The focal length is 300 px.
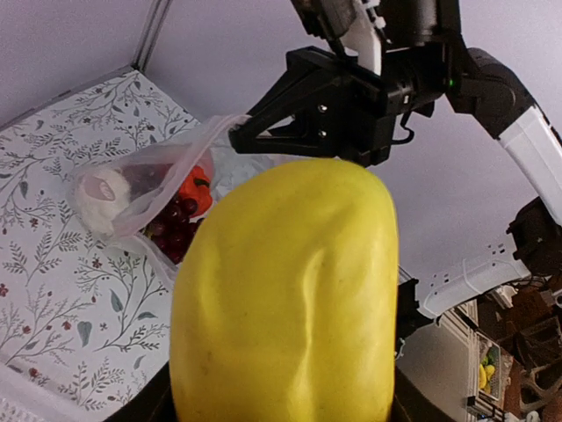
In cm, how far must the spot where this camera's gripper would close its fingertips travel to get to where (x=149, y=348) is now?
32.5

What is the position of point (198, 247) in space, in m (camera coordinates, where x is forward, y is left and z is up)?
(0.064, 0.017, -0.009)

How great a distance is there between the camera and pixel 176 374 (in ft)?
0.18

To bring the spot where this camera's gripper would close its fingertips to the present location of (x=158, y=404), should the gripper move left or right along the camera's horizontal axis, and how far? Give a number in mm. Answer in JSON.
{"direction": "left", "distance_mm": 28}

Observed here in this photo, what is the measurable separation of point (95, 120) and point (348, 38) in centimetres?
48.2

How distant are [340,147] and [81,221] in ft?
1.22

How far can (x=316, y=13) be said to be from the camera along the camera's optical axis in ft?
0.51

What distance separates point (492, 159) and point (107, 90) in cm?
78.6

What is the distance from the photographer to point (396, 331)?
468 mm

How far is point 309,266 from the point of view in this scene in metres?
0.06

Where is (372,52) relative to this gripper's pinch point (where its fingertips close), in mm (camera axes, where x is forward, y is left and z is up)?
(80, -62, 154)

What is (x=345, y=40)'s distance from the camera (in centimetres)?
17.8

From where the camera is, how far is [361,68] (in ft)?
0.61

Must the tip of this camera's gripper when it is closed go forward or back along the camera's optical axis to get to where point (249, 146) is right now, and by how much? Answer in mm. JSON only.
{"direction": "forward", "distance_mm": 104}

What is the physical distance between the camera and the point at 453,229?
0.61 meters

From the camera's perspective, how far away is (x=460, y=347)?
0.72 meters

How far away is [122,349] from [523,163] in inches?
20.01

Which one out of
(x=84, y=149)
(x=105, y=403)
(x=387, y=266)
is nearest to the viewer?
(x=387, y=266)

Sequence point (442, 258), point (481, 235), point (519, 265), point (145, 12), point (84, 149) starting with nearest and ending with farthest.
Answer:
point (519, 265)
point (84, 149)
point (145, 12)
point (481, 235)
point (442, 258)

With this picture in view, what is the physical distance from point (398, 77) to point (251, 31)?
0.41 meters

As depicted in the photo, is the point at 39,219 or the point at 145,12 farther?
the point at 145,12

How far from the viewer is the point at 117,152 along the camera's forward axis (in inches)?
18.15

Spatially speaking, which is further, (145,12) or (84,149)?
(145,12)

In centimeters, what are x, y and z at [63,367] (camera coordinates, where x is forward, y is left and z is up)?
(26.1, 25.8, -19.2)

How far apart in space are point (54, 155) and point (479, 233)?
2.834 ft

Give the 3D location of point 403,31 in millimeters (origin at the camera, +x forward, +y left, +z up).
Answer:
(198, -100, 141)

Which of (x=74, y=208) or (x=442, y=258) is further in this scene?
(x=442, y=258)
